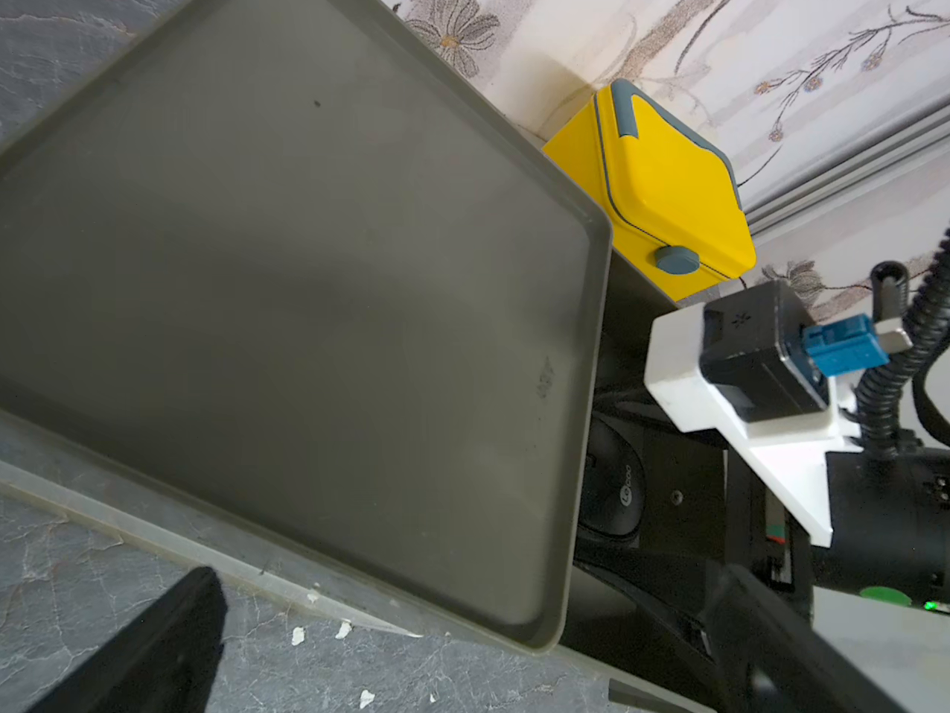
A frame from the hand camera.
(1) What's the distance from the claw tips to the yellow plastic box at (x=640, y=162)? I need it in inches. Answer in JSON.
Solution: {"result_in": 17.5}
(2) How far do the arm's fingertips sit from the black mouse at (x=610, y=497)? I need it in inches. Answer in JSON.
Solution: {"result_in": 7.1}
